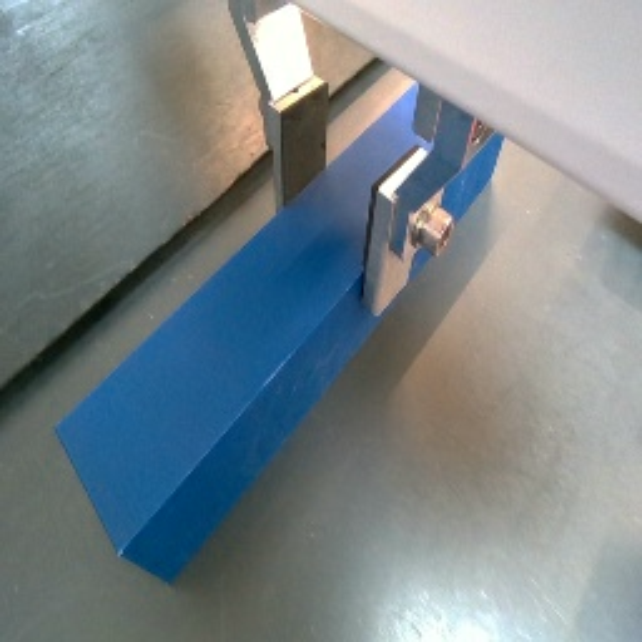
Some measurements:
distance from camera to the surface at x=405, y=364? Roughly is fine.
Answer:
about 6 in
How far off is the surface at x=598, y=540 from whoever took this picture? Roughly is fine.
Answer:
about 5 in
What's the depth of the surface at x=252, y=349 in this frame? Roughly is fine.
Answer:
about 5 in
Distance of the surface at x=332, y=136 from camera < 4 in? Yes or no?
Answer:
no
